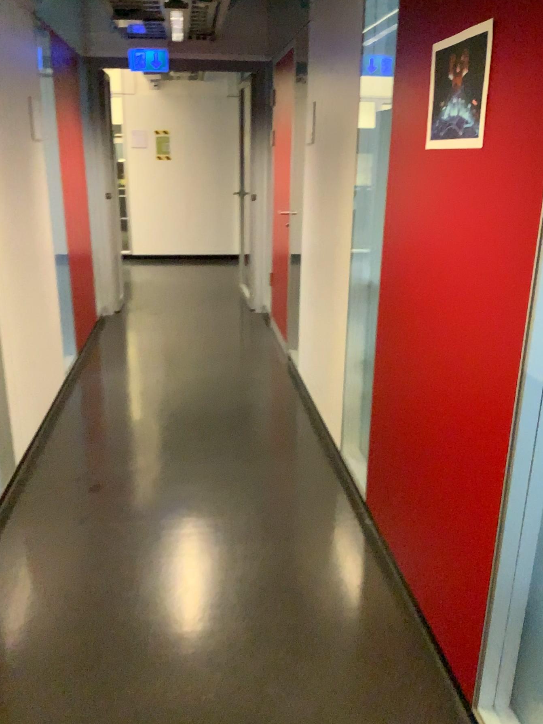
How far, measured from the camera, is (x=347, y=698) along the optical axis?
5.92 ft

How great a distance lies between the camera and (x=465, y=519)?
5.64 ft

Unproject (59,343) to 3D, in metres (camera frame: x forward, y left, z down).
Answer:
(3.76, 1.23, -0.11)

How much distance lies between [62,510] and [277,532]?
2.99 feet

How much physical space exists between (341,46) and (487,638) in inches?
111

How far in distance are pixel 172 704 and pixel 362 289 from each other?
1.80 m

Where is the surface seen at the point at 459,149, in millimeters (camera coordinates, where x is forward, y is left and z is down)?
(1674, -484, -546)

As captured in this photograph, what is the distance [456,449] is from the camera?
1766 millimetres

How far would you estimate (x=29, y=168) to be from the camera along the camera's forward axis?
3.20m

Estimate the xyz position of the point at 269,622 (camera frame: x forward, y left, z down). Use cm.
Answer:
(210, 1, 84)

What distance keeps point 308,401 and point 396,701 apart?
2276 mm

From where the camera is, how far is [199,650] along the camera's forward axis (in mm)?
1972

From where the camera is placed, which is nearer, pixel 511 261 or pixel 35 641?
pixel 511 261

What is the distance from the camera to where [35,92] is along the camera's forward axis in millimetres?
3359

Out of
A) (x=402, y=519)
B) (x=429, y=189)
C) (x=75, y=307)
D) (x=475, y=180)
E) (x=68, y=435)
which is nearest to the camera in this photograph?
(x=475, y=180)

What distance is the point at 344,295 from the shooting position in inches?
128

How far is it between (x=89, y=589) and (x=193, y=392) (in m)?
1.97

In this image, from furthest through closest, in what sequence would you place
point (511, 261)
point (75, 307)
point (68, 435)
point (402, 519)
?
point (75, 307) > point (68, 435) > point (402, 519) > point (511, 261)

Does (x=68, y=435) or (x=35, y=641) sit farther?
(x=68, y=435)

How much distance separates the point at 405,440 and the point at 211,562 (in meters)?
0.84

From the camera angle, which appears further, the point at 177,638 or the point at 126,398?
the point at 126,398

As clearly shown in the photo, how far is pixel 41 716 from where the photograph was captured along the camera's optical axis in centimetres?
173

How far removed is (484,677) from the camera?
1.68m
